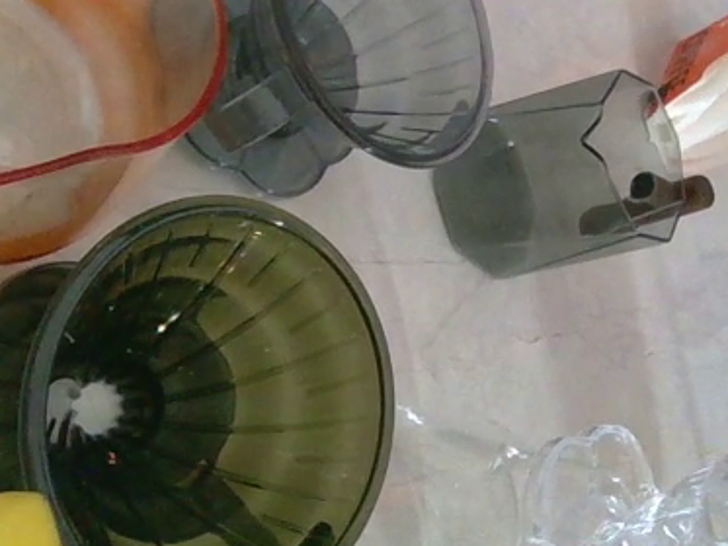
Mirror the photo across its vertical centre line. From the grey dripper seen at <367, 16>, which way is the wooden handle now, right or left? left
With x counting up from the image's left edge, would assigning the orange server's x to the green dripper seen at <202, 404> by mistake give an x that is too small or too large? too small
Of the statements the orange server is nearer or the wooden handle is nearer, regarding closeness to the lens, which one is an error? the wooden handle is nearer
Mirror the photo across its vertical centre line. From the green dripper seen at <202, 404>, which way is the grey dripper seen at <367, 16> now, right or left? left
Reading the image from its top edge downward, does the grey dripper seen at <367, 16> come after the wooden handle? no
Is the orange server the wrong answer to 'which is more to the right in this image, the orange server or the wooden handle?' yes
